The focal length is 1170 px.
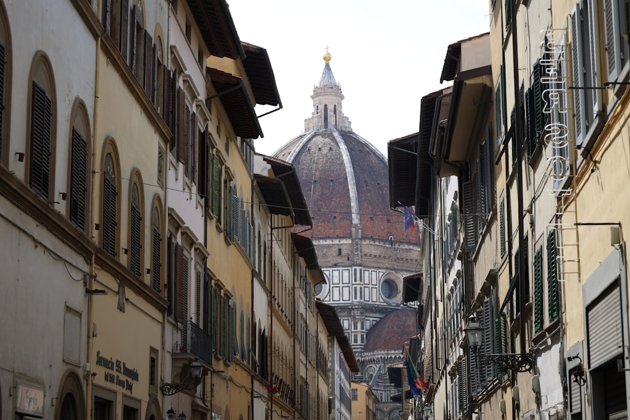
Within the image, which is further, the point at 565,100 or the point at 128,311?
the point at 128,311

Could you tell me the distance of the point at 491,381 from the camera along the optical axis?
2214 centimetres

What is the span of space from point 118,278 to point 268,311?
22.0 m

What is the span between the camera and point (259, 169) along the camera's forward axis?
127 feet

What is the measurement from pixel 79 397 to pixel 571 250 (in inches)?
241

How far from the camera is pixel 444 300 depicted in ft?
119

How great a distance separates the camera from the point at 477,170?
2331cm

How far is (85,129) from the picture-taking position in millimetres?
14656

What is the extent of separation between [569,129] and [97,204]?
21.3ft

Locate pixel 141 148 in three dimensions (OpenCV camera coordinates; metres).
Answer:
(-2.69, -0.95, 18.12)

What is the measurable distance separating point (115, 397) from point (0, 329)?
536cm

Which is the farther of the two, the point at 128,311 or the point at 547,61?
the point at 128,311

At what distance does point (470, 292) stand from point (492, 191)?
216 inches

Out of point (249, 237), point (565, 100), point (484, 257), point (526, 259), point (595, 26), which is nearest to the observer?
point (595, 26)

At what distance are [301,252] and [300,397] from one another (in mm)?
6544

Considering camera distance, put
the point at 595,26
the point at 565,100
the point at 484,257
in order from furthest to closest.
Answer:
the point at 484,257
the point at 565,100
the point at 595,26

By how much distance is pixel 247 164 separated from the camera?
33438 mm

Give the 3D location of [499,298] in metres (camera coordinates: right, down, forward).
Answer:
(3.20, 1.53, 20.31)

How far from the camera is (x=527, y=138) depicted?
15766 millimetres

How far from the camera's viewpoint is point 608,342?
10594mm

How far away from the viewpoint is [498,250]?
2028cm

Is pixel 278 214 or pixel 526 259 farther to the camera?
pixel 278 214

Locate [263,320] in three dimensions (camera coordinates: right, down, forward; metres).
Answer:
(-1.62, 3.43, 36.44)
